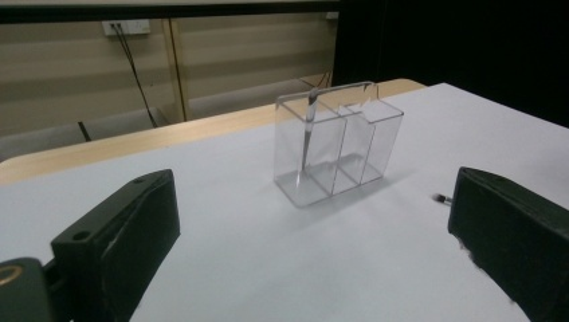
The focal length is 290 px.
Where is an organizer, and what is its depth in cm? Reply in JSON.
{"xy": [337, 124], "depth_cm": 26.1}
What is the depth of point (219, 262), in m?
0.24
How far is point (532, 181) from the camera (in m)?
0.36
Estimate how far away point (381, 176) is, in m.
0.35
